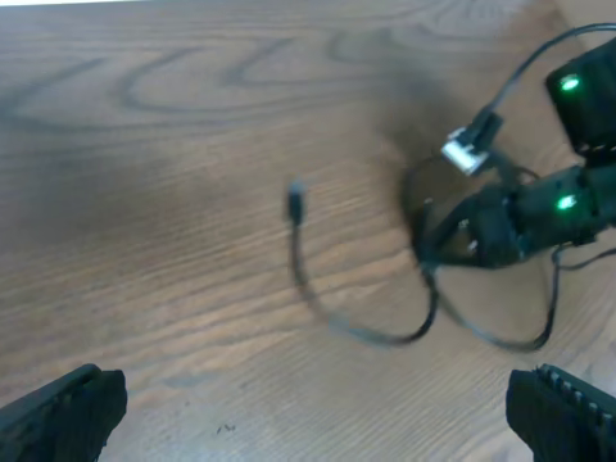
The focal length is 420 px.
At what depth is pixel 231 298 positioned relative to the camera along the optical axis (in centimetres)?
32.9

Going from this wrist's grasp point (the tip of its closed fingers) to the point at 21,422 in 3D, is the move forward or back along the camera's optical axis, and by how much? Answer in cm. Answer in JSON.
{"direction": "back", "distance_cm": 2.7}

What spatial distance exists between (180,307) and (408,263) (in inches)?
8.58

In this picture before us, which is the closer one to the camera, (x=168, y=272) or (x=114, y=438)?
(x=114, y=438)

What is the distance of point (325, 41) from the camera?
0.485 meters

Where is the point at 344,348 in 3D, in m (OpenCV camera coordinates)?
(0.031, 0.098, 0.349)

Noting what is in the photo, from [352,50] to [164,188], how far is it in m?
0.293

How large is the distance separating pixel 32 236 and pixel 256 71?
10.14 inches

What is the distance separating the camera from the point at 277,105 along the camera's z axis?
16.57 inches

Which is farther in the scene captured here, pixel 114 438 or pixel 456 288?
pixel 456 288

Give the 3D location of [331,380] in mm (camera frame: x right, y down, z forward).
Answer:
(19, 120, 334)

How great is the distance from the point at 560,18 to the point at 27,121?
33.71 inches

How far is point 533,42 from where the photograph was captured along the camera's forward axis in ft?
2.225

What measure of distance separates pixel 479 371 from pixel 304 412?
181mm

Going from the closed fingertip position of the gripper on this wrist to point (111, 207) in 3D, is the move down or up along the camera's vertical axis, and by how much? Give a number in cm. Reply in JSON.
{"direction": "up", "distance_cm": 5.2}

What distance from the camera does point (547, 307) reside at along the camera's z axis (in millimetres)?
458

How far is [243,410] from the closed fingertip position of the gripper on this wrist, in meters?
0.232

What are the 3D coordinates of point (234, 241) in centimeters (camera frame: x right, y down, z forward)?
(-6.1, 0.9, 34.8)

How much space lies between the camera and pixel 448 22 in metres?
0.602

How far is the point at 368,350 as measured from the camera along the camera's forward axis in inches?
14.03

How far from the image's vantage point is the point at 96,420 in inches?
3.61

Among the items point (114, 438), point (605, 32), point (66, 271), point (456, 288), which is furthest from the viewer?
point (605, 32)

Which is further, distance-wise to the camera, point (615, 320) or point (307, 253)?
point (615, 320)

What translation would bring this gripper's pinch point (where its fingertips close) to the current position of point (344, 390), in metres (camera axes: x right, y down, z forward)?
(0.029, 0.095, 0.239)

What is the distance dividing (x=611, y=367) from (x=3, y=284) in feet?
1.926

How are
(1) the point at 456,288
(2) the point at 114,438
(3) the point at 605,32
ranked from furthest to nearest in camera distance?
1. (3) the point at 605,32
2. (1) the point at 456,288
3. (2) the point at 114,438

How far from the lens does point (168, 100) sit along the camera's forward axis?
0.375m
